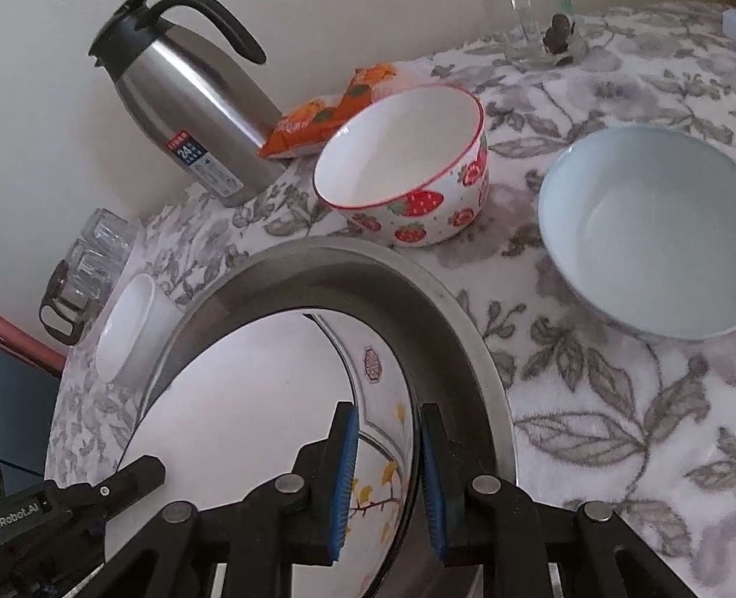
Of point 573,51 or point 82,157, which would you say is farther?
point 82,157

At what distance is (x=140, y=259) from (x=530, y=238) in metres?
0.571

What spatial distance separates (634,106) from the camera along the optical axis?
19.5cm

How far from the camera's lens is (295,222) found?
313 millimetres

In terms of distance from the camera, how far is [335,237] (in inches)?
7.04

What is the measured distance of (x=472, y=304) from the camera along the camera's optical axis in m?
0.196

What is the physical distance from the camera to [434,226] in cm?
20.5

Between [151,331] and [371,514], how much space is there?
0.245 metres

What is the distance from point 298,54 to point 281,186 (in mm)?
203

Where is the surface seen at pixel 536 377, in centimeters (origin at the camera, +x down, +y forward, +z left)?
(3.6, 15.8, -7.9)

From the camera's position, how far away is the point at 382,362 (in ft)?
0.464

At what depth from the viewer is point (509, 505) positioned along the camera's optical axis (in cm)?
6.5

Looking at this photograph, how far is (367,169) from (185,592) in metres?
0.257

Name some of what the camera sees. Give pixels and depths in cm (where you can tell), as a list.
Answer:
- small white bowl (125, 331): 33.6 cm
- floral tablecloth (678, 434): 11.0 cm
- pale blue bowl (660, 228): 14.0 cm
- round steel pan (460, 313): 12.9 cm
- glass mug (527, 11)
- steel thermos jug (182, 113): 30.0 cm

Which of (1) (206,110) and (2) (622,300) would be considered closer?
(2) (622,300)

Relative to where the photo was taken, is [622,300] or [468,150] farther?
[468,150]

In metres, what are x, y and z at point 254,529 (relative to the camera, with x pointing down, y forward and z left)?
(0.045, 0.060, 0.023)

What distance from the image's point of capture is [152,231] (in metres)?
0.553
